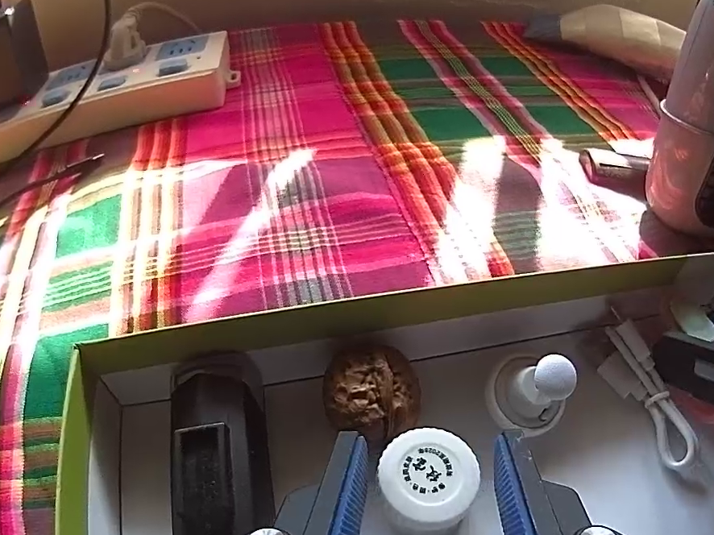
1. If someone behind the camera can't find the white power strip, should I say check to the left or right of the walnut?
Left
2. Someone says the walnut is farther from the camera than the white power strip. Are they right?
No
3. Suppose the walnut got nudged directly toward the white power strip. Would it move to the right or left in the image?
Left
